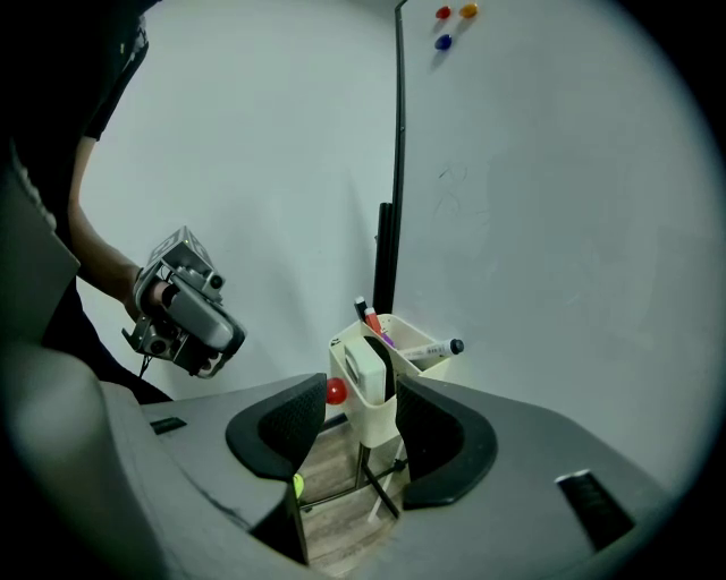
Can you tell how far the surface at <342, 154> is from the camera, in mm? 584
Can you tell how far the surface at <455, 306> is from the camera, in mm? 159
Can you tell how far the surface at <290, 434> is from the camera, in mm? 66
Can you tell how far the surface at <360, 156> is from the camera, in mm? 623
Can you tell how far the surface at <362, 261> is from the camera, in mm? 758
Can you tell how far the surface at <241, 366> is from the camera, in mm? 574
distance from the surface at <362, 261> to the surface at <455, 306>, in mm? 623
